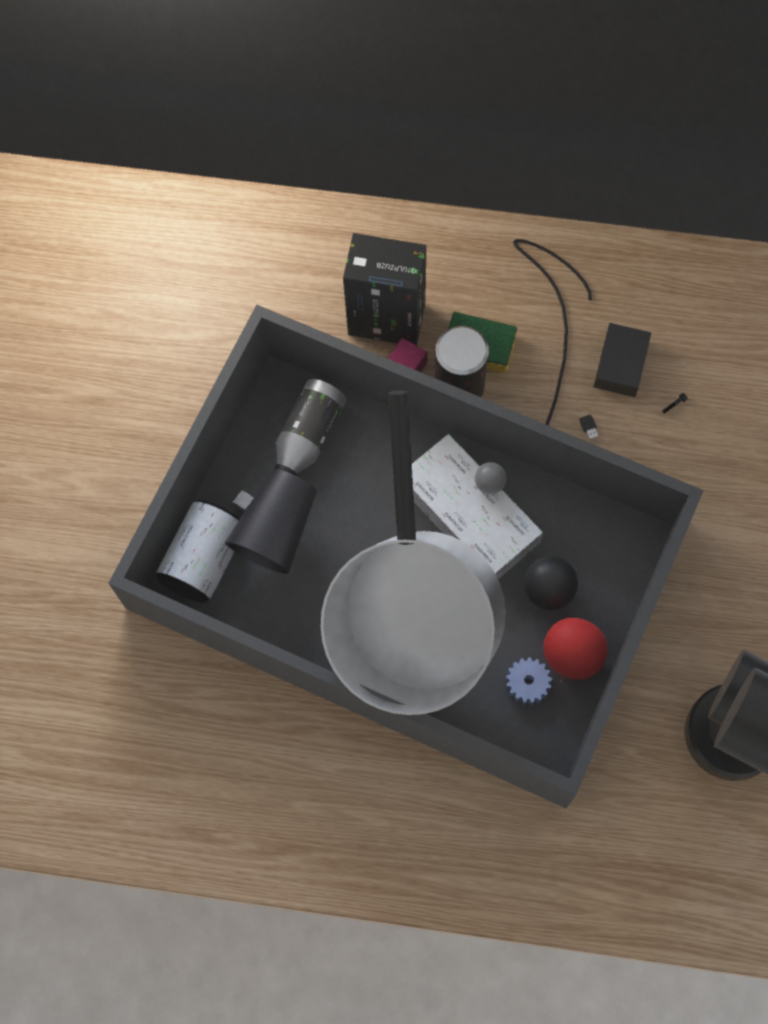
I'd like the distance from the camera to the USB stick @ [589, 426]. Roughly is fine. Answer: ~7 feet.
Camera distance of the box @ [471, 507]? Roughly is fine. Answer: ~6 feet.
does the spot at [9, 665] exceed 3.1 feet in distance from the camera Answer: Yes.
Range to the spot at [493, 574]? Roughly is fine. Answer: ~6 feet.
